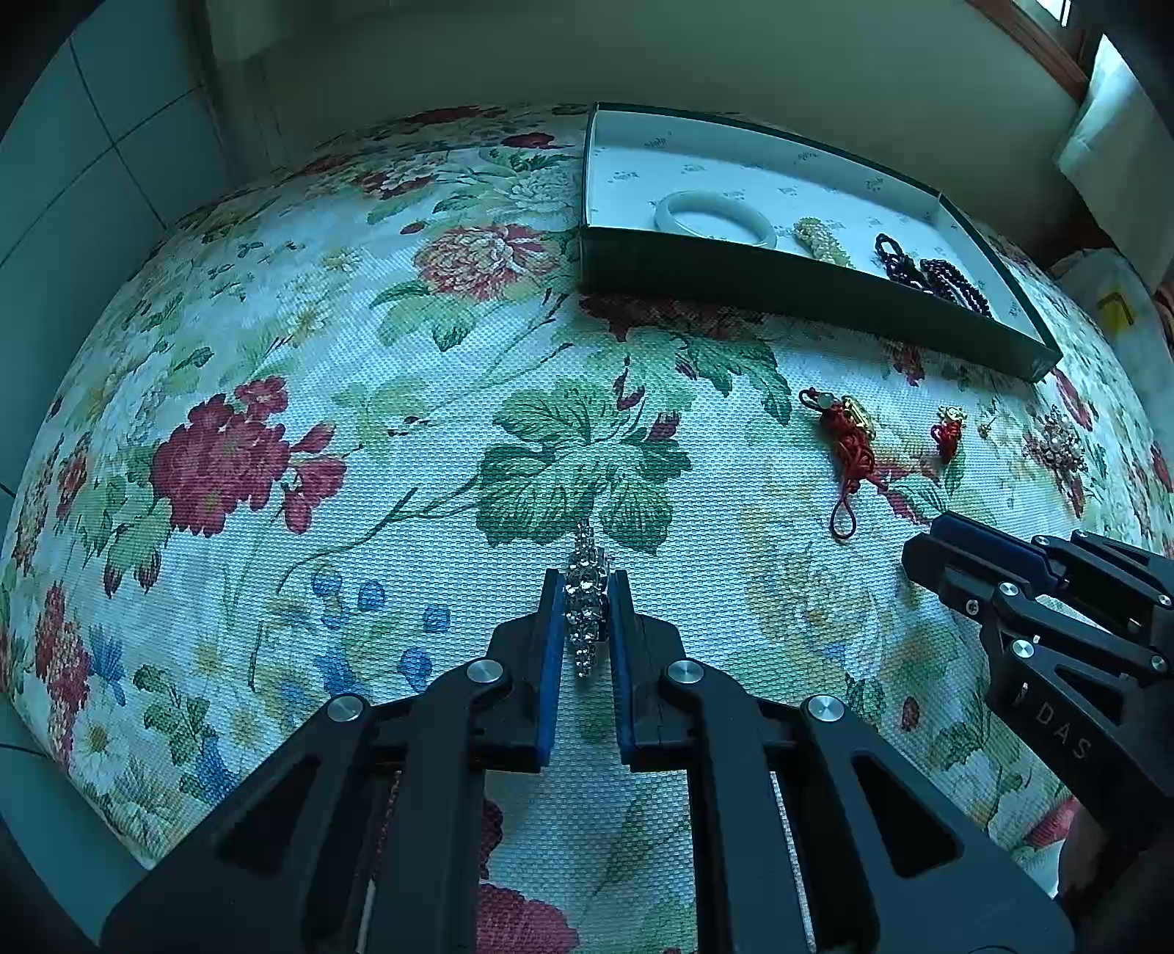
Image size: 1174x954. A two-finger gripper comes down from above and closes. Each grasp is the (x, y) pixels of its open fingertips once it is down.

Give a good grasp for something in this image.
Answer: [[809, 456], [895, 465]]

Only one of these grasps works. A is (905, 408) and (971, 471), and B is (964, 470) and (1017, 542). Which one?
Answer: A

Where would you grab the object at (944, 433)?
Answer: [[903, 397], [977, 480]]

